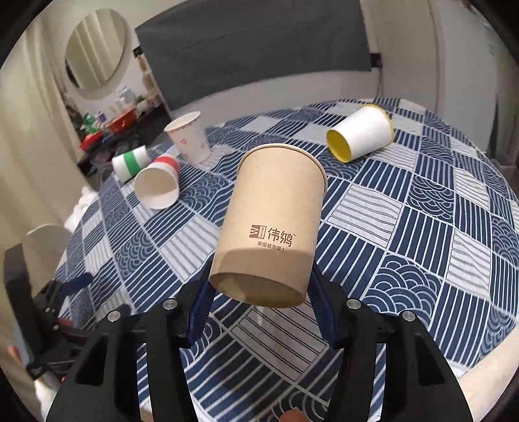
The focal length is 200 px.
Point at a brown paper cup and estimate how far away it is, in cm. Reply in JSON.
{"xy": [265, 249], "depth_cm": 8.6}
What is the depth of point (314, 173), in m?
0.114
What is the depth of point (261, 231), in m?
0.090
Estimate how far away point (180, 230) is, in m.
0.252
